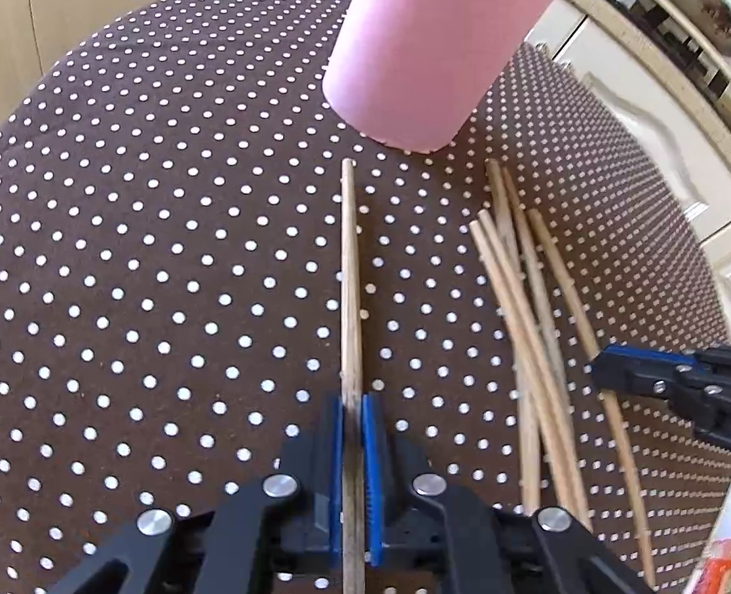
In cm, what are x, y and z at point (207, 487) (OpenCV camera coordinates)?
(-4.9, 5.9, 10.8)

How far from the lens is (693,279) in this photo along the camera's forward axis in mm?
280

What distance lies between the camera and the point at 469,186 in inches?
7.96

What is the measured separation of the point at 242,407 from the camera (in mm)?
123

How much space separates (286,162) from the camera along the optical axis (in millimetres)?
168

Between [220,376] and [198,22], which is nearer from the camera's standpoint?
[220,376]

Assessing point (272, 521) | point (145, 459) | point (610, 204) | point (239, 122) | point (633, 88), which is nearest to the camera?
point (272, 521)

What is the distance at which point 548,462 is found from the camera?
5.96 inches

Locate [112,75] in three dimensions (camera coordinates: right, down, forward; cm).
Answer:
(-13.0, -11.7, 15.5)

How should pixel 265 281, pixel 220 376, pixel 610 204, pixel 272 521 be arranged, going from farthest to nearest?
pixel 610 204 > pixel 265 281 > pixel 220 376 > pixel 272 521

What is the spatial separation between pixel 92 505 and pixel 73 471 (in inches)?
0.48

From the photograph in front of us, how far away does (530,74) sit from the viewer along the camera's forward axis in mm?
304

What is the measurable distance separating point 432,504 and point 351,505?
48 millimetres

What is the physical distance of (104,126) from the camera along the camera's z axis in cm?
14.3

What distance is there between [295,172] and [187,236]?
0.183 ft

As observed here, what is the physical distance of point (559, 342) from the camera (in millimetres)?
182

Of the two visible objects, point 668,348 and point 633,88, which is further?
point 633,88

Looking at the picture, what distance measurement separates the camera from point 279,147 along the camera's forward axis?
0.559ft

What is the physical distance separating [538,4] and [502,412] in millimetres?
169

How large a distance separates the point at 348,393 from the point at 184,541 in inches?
3.00

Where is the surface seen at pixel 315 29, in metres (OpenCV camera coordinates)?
(-0.031, -0.180, 0.225)

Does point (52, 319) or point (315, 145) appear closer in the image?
point (52, 319)

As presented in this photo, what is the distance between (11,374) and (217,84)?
163mm
